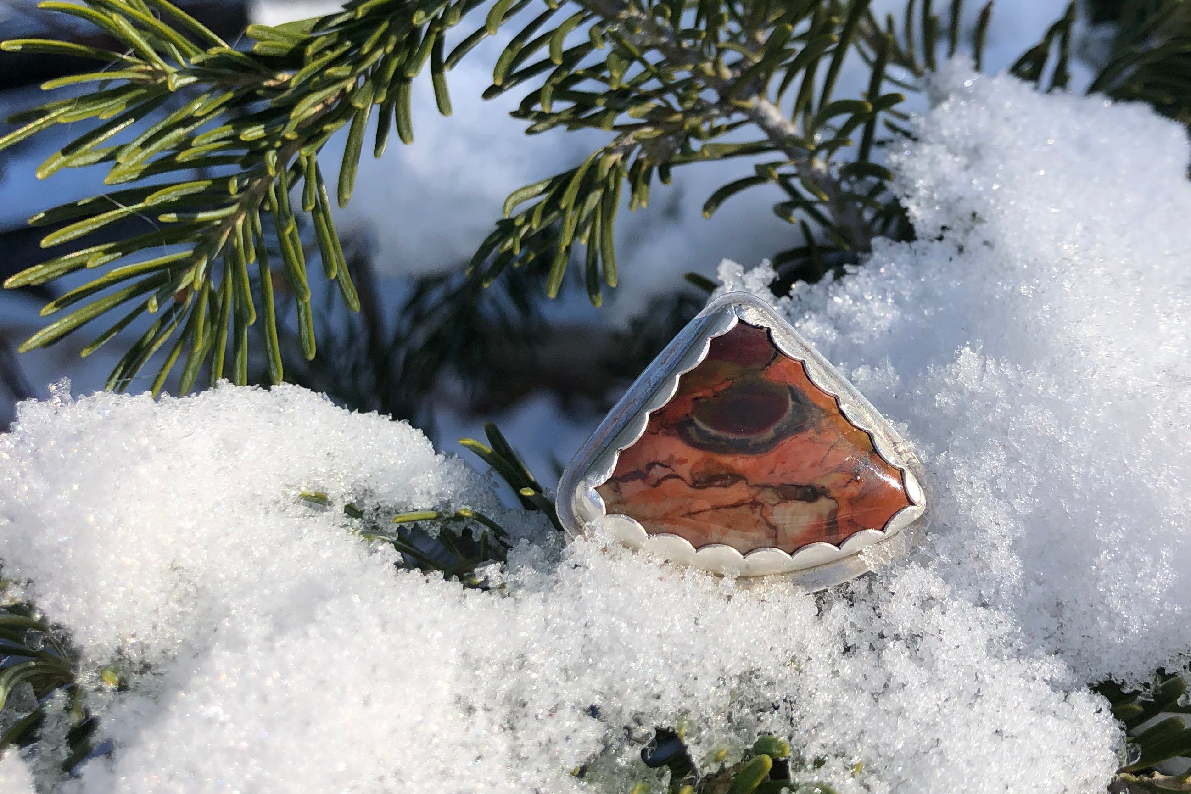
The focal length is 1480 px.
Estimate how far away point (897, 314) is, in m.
0.132
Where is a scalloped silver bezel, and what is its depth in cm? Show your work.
Pixel: (729, 558)
Opposite edges: (600, 425), (922, 510)
Apparent span = sqrt((922 - 600)^2 + (510 - 425)^2) = 333 px
True span: about 2.6 cm
Distance from the camera = focal length * true span / apparent span = 1480 * 2.6 / 333 = 11.6 cm
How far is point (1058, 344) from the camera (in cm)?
12.4
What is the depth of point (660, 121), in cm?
14.0
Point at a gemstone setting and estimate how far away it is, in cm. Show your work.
Pixel: (746, 458)
Opposite edges: (595, 432), (924, 495)
Apparent span = sqrt((924 - 595)^2 + (495 - 432)^2) = 335 px
True span: about 2.6 cm
Distance from the camera = focal length * true span / apparent span = 1480 * 2.6 / 335 = 11.5 cm
